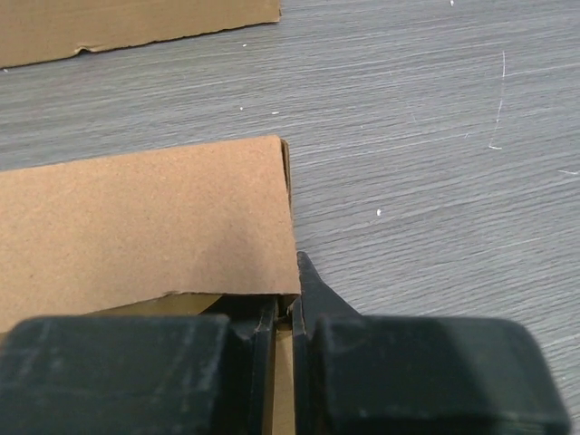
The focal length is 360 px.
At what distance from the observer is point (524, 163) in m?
0.224

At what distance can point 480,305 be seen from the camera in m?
0.182

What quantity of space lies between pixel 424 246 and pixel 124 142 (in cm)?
18.3

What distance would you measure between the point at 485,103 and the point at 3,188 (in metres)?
0.268

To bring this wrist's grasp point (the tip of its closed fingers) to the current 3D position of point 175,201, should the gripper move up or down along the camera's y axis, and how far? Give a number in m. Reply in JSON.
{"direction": "up", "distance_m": 0.022}

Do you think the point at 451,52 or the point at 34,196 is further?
the point at 451,52

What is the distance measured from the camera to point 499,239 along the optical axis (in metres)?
0.200

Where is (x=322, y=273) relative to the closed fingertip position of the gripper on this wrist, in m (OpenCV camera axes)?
(0.019, 0.011, 0.035)

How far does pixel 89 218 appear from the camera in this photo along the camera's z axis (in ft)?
0.307

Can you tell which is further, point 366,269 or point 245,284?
point 366,269

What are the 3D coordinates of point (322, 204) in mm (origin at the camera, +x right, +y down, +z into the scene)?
(17, -7, 201)

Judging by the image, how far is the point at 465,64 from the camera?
258 mm

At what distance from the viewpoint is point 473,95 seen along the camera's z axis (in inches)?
9.66

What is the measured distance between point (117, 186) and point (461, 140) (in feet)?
0.685

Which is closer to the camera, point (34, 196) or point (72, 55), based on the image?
point (34, 196)

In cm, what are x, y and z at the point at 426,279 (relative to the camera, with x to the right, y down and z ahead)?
(7.1, 3.3, 18.7)

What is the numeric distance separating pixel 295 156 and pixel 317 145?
16 mm

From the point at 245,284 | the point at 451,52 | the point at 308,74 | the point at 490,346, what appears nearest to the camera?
the point at 490,346

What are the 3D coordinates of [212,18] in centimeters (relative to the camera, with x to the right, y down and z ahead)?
(-5.4, -13.6, 24.2)

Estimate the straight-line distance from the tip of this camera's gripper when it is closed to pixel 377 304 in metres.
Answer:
0.061

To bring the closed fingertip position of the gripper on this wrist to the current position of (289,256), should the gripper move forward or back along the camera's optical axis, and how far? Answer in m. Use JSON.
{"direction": "back", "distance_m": 0.059}

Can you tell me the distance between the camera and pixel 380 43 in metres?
0.261

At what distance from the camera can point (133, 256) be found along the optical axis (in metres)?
0.091

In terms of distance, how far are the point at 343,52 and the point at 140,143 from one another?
155 mm

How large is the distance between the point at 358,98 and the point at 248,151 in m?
0.161

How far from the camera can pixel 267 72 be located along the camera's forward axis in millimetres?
240

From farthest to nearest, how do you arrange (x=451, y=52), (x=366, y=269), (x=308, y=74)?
(x=451, y=52) → (x=308, y=74) → (x=366, y=269)
